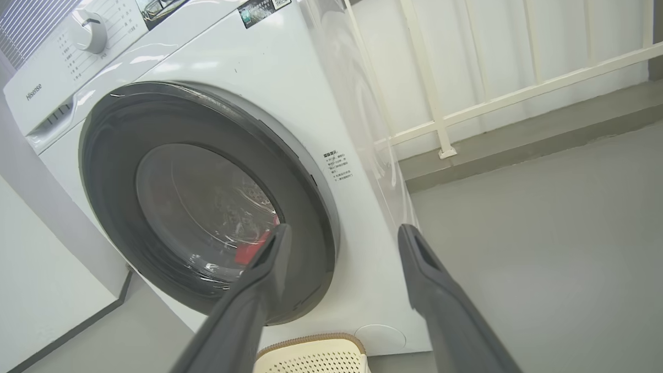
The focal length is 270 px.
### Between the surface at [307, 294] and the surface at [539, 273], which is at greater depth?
the surface at [539, 273]

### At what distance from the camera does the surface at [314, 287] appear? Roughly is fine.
0.45 m

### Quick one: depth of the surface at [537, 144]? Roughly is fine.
1.04 m

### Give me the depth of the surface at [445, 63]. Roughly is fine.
1.22 m

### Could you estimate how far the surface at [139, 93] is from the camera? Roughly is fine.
0.36 m

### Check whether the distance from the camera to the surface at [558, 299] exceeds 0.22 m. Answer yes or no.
yes

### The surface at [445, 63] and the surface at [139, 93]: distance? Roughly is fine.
1.21 m

